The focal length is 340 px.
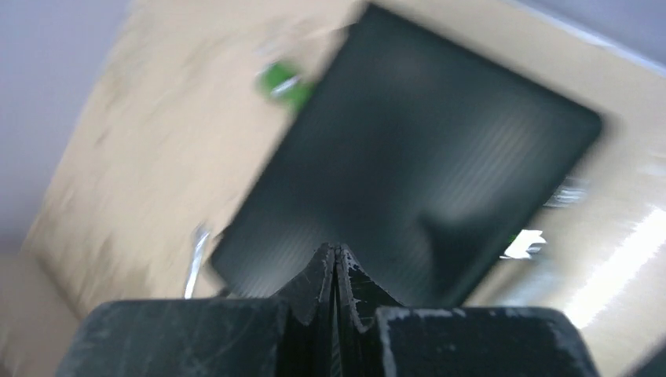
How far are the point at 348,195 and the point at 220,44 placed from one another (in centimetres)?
28.6

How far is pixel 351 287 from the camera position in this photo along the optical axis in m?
0.09

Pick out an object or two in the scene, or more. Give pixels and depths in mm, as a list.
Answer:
- lid (416, 165): 256 mm

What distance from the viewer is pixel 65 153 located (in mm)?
565

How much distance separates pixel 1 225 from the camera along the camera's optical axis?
0.55 meters

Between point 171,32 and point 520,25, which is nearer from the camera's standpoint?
point 520,25

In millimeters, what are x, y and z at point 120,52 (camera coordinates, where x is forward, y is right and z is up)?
(509, -331, 213)

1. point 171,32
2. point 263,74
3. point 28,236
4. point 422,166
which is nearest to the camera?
point 422,166

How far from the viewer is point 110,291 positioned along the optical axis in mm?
506

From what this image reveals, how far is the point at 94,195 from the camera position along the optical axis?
527 mm

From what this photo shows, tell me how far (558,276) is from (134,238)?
515mm

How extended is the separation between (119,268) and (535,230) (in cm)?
53.8

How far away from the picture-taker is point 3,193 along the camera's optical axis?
1.776 feet

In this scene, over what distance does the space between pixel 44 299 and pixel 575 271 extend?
63.0 centimetres

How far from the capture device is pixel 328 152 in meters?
0.29

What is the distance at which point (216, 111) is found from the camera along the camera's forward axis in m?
0.43

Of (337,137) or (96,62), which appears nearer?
(337,137)

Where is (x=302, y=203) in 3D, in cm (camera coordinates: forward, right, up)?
(29.6, -3.2, -0.8)
